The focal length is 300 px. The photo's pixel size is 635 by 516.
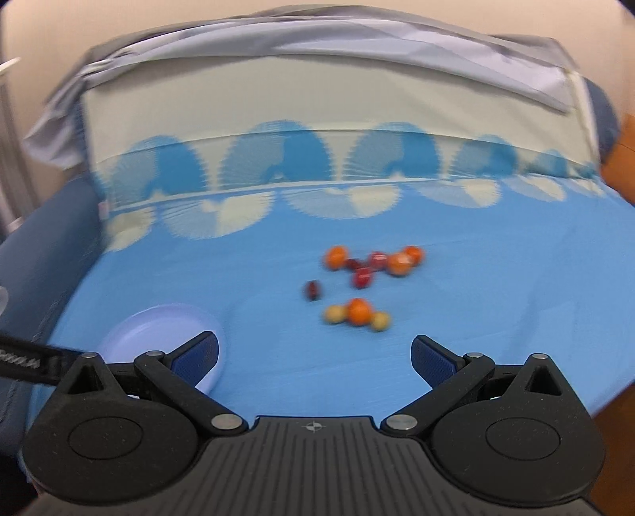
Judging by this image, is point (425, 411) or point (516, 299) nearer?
point (425, 411)

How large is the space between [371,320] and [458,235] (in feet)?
0.971

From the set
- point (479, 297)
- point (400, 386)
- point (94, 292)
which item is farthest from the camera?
point (94, 292)

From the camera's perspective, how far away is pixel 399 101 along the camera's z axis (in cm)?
64.0

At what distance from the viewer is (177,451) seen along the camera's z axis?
0.044 meters

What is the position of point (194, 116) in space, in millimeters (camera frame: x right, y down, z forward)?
(-284, -352, 592)

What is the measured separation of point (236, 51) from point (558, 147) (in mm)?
1050

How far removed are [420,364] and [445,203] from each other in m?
0.608

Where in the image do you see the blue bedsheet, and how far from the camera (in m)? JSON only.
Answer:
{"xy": [496, 278], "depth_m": 0.441}

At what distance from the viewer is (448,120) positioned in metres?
0.669

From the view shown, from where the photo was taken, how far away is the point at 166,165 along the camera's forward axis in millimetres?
628

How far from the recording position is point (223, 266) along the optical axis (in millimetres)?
520

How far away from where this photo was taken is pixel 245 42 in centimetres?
51.2

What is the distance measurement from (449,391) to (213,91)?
723mm

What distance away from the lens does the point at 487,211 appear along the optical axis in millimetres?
605

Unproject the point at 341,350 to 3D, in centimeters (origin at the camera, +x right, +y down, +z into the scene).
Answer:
(3.3, 10.8, 36.8)

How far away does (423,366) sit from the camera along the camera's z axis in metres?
0.118

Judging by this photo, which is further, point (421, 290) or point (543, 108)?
point (543, 108)
